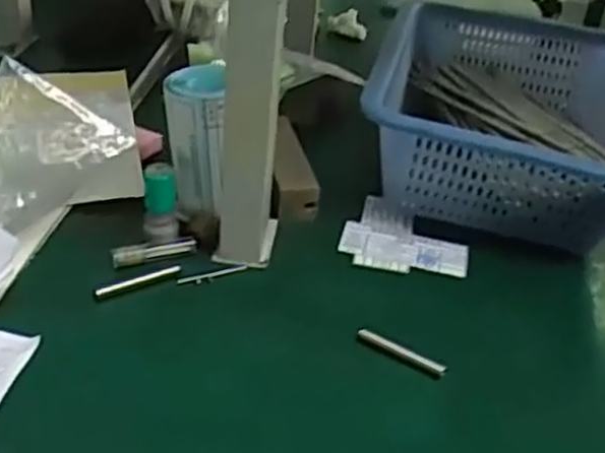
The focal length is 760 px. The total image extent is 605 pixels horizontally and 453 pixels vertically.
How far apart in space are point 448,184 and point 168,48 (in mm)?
415

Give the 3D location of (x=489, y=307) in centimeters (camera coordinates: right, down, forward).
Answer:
(13.0, 5.6, 52.4)

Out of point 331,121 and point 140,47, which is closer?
point 331,121

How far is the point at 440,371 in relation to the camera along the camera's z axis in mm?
458

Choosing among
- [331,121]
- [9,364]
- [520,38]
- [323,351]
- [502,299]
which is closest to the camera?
[9,364]

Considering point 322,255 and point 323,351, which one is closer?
point 323,351

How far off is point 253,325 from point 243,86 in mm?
159

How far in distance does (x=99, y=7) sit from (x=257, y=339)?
0.53 m

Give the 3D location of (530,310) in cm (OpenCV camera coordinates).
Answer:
(16.0, 5.9, 52.6)

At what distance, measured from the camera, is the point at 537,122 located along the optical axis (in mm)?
620

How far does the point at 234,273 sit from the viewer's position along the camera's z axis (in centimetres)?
52.9

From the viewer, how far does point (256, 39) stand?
0.44 meters

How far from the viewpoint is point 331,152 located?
0.67 metres

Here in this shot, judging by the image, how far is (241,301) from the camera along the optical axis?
520mm

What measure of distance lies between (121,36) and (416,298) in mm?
507

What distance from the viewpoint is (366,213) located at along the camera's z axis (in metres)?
0.60

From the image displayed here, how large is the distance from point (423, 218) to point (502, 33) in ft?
1.22

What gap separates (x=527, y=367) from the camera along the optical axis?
0.47 metres

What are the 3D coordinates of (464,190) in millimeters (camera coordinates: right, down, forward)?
(120, -27, 560)

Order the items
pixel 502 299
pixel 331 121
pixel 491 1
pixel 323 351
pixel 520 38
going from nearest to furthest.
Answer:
pixel 323 351, pixel 502 299, pixel 331 121, pixel 520 38, pixel 491 1

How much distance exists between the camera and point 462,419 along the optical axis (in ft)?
1.45

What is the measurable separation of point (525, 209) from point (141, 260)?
0.28m

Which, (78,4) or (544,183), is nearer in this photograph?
(544,183)
